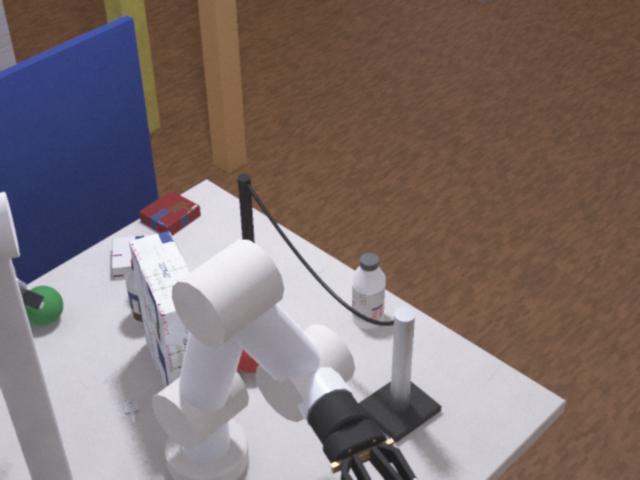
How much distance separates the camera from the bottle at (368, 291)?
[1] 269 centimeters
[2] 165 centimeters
2
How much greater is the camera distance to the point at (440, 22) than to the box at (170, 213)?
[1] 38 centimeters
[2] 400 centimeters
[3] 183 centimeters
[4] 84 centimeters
3
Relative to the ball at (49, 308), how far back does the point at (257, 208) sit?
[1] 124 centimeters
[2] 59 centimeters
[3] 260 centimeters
1
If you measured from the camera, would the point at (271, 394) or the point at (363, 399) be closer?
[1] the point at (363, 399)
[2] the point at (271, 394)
2
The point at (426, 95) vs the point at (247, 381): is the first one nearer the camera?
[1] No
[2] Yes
1
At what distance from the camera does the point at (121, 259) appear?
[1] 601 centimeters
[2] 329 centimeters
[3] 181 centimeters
3
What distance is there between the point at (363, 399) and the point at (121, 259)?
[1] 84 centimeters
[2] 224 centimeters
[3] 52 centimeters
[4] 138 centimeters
3
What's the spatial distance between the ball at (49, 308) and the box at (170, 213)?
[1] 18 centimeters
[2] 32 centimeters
2
